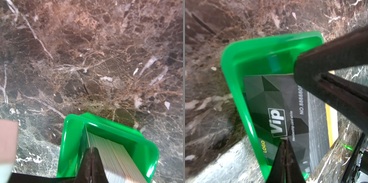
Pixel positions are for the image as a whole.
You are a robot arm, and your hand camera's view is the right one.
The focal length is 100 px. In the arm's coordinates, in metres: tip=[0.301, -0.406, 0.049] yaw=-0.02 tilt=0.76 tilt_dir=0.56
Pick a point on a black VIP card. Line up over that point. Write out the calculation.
Black VIP card: at (275, 110)
Spot straight below the gripper: (265, 133)
Error right in the picture ~ -0.010 m (measured parallel to the ground, though from here the point appears right of the landing spot)
Error up in the picture ~ 0.034 m
Picture right, in the arm's axes = (cos(yaw), sin(yaw)) = (cos(-0.02), sin(-0.02)) = (1.000, -0.020)
Picture up, in the arm's axes = (-sin(yaw), cos(yaw)) = (0.020, 1.000)
Move = error right * picture right + error up * picture up = -0.010 * (1.000, -0.020) + 0.034 * (0.020, 1.000) = (-0.009, 0.034) m
Goal = tip + move = (0.301, -0.406) + (-0.009, 0.034) = (0.292, -0.372) m
Length of the move = sqrt((-0.009)**2 + 0.034**2) = 0.035 m
Already lined up (within 0.02 m)? 0.035 >= 0.02, so no
